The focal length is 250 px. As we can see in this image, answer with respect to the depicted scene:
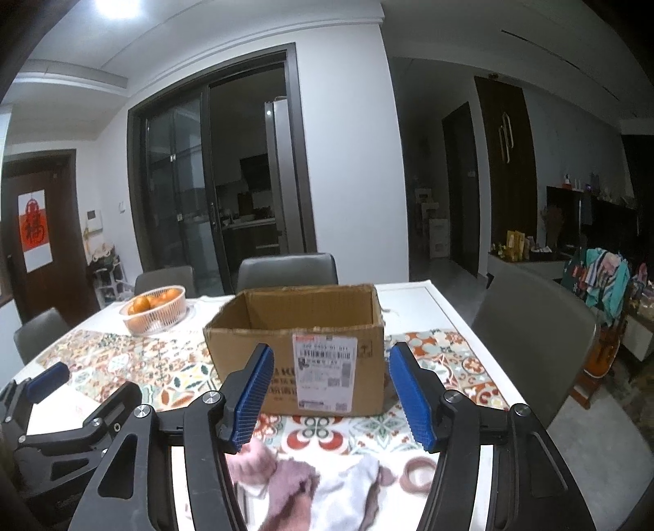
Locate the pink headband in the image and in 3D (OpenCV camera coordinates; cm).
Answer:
(254, 460), at (-8.1, 18.9, 20.9)

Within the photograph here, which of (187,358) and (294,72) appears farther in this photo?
(294,72)

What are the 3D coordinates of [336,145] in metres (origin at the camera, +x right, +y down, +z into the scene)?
(0.036, -0.822, 1.364)

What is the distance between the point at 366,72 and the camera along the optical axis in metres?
1.17

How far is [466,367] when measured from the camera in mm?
375

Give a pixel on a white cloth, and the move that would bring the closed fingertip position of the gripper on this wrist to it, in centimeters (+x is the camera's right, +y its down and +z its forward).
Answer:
[348, 486], offset (1.7, 17.1, 6.3)

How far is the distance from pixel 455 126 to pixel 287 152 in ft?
7.76

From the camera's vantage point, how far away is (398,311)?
24.10 inches

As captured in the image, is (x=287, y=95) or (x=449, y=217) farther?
(x=449, y=217)

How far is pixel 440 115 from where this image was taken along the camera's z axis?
2774 millimetres

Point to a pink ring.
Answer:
(419, 474)

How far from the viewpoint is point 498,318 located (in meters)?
0.48

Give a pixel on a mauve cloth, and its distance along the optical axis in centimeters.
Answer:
[290, 486], 19.4 centimeters

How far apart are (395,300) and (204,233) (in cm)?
160.3

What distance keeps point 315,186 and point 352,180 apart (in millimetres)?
231

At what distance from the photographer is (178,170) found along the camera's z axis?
61.62 inches

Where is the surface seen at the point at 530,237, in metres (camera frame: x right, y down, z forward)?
(2.088, -0.462, 1.999)

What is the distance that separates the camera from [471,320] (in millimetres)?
1795

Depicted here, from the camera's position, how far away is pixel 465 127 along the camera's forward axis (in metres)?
2.22

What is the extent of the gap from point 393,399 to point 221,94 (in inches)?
93.34

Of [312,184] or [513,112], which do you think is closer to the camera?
[312,184]
